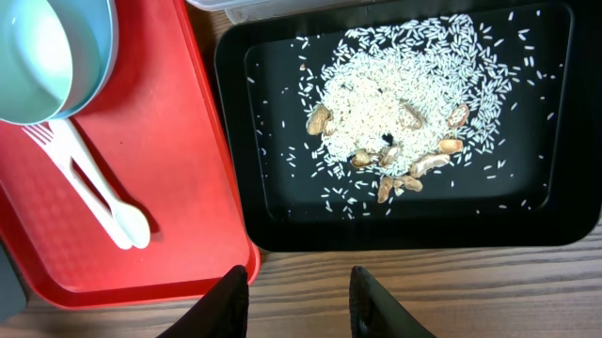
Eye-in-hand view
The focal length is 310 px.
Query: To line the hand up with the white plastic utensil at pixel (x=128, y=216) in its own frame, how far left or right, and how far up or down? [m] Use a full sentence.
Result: The gripper should go 0.177 m to the left and 0.105 m down.
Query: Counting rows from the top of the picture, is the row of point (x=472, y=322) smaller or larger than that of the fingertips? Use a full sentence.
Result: The row number is larger for point (x=472, y=322).
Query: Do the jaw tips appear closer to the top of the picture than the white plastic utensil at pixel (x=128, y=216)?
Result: No.
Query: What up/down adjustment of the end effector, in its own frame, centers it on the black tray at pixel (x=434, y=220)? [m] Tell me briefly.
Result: Move the gripper 0.085 m down.
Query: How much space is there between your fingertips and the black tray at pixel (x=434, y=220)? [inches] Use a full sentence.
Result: The gap from the gripper tips to the black tray at pixel (x=434, y=220) is around 8.6 in.
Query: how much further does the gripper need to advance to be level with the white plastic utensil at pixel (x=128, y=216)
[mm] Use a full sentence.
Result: Measured along the approach axis, the fingertips are short of the white plastic utensil at pixel (x=128, y=216) by 193 mm.
